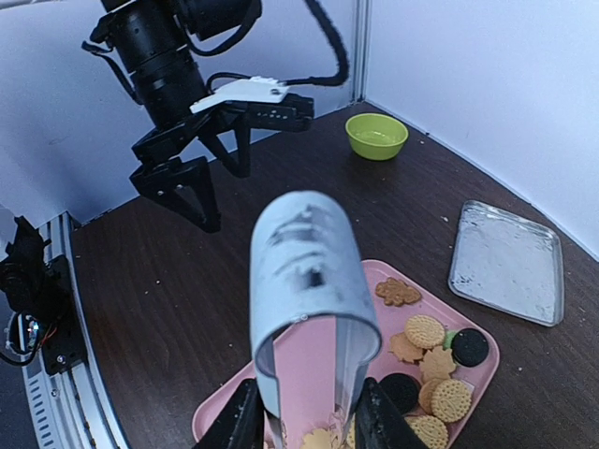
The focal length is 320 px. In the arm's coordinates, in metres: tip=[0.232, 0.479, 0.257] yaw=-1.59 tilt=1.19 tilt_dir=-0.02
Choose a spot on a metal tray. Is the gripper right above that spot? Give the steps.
Metal tray: pixel (506, 266)
Where the gripper would land: (309, 392)
Error right in the image ≈ 0.288 m
Error up in the image ≈ 0.205 m
Image right, in the arm's axes = (cos(yaw), sin(yaw)) = (cos(-1.59), sin(-1.59)) = (-0.019, -1.000)
Image up, in the arm's axes = (-sin(yaw), cos(yaw)) = (1.000, -0.019)
Move = error right × image right + error up × image up = 0.288 × (-0.019, -1.000) + 0.205 × (1.000, -0.019) = (0.200, -0.292) m
New position = tip + move = (0.232, 0.479) + (0.200, -0.292) = (0.432, 0.187) m
Distance to move = √(0.200² + (-0.292)²) = 0.354 m
Lined up (within 0.02 m)? 0.354 ≥ 0.02, so no
